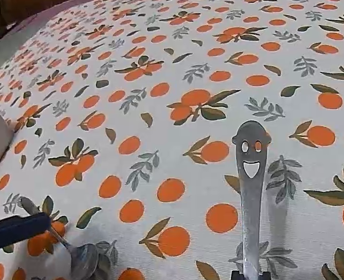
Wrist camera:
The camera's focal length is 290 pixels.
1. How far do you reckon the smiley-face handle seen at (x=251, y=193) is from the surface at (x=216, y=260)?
5.7 centimetres
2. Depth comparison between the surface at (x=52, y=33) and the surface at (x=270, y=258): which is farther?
the surface at (x=52, y=33)
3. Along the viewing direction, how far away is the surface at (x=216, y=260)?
16.4 centimetres
